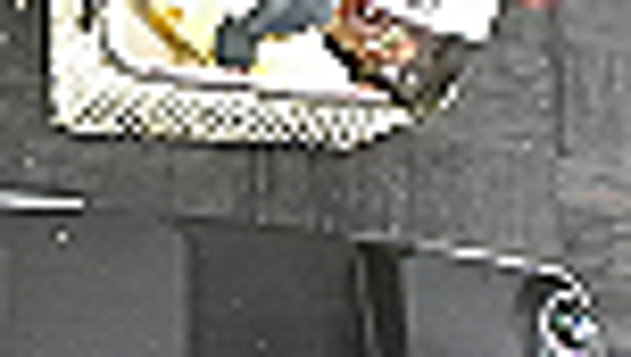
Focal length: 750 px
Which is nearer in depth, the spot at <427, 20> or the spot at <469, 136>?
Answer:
The spot at <427, 20>
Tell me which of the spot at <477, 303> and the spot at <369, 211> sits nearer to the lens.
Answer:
The spot at <477, 303>
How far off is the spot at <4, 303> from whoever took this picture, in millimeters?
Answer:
Roughly 436 millimeters
